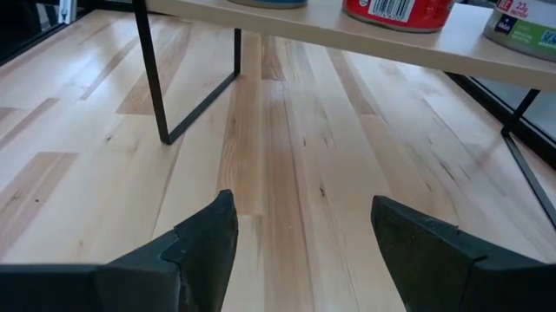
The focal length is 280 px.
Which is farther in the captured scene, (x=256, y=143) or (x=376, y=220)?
(x=256, y=143)

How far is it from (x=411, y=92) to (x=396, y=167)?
0.220 m

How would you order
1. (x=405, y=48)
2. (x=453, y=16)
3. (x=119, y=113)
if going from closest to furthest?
(x=405, y=48) → (x=453, y=16) → (x=119, y=113)

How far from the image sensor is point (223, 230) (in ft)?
0.282

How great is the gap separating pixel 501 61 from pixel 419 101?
28.6 centimetres

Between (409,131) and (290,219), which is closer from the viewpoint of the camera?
(290,219)

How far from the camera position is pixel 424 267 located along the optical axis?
0.075 m

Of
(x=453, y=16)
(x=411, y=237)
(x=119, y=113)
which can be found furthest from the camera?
(x=119, y=113)

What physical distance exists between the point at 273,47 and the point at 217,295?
55.1 centimetres

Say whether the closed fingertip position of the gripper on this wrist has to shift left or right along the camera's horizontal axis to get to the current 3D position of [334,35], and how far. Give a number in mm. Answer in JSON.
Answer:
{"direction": "right", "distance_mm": 25}

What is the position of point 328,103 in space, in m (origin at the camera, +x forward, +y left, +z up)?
(0.417, -0.068, 0.081)

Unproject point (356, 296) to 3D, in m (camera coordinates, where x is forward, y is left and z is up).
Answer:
(0.201, -0.053, -0.099)

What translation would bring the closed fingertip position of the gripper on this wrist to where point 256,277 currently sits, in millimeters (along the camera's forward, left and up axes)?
(95, 29, -68)

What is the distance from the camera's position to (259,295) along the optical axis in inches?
7.67

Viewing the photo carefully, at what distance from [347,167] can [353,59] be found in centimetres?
33.4

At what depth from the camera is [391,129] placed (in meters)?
0.381

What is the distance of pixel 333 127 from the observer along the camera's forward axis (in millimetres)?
369

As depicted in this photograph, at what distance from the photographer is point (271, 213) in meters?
0.251

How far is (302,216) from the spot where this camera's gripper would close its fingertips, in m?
0.147

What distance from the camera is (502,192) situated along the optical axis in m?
0.307

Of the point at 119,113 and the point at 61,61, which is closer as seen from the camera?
the point at 119,113

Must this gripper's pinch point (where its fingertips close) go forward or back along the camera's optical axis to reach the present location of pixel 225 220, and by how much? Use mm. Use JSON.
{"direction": "back", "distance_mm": 22}

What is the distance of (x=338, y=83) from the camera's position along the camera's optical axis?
47.3 cm

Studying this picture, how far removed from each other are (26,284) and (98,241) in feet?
0.690

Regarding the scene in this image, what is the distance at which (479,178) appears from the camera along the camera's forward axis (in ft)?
1.055

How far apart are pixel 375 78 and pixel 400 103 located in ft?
0.284

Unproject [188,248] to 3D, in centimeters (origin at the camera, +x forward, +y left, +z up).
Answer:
(6.5, 2.2, -2.1)
